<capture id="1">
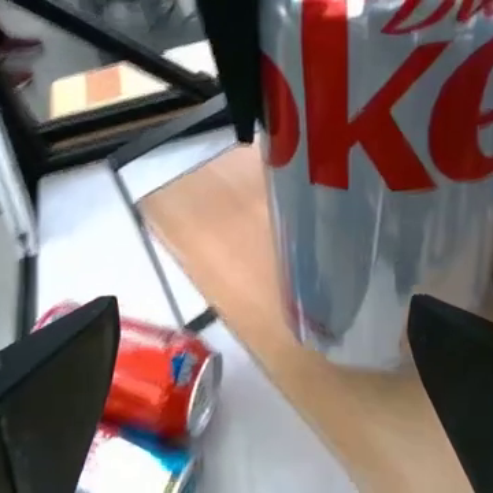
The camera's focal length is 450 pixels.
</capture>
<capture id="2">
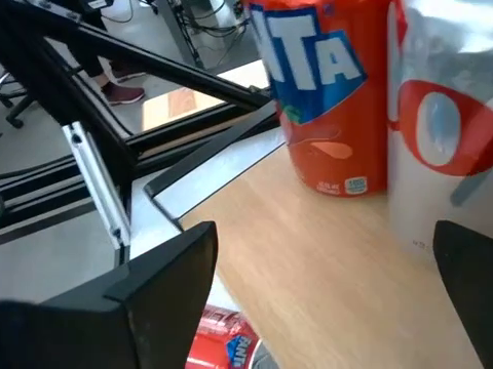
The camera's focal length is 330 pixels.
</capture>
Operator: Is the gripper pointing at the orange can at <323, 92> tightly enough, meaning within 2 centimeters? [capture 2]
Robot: no
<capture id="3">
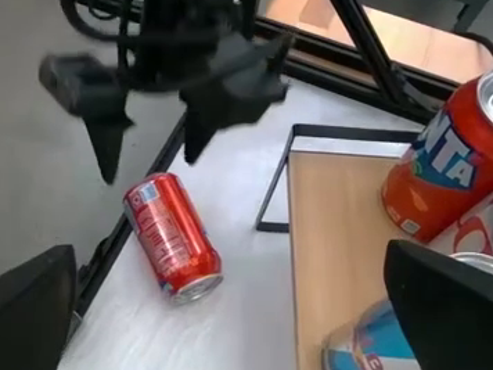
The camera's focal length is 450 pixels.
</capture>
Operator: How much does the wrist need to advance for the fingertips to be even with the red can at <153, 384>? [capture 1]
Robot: Approximately 12.0 centimeters.
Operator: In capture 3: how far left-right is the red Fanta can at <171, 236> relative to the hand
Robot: About 2.6 centimeters to the left, I think.
